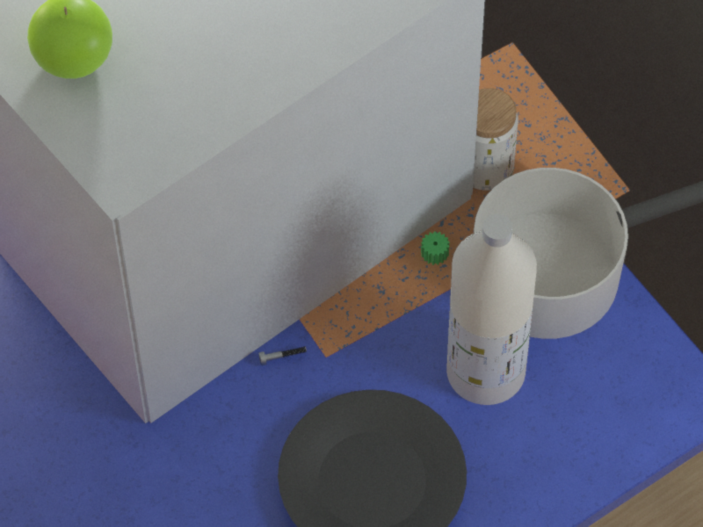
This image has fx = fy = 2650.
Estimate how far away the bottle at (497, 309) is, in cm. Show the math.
Real span: about 8.5 cm
Opposite edges: (450, 305), (531, 313)
Span in pixels = sqrt((531 - 450)^2 + (313 - 305)^2) = 81 px
Distance = focal length * real span / span in pixels = 2650 * 8.5 / 81 = 278.1 cm
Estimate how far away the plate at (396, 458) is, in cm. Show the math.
Real span: about 20.1 cm
Opposite edges: (279, 458), (464, 458)
Span in pixels = 464 - 279 = 185 px
Distance = focal length * real span / span in pixels = 2650 * 20.1 / 185 = 287.9 cm
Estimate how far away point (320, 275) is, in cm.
293.9
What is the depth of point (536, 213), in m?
3.047
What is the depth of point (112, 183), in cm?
256.6
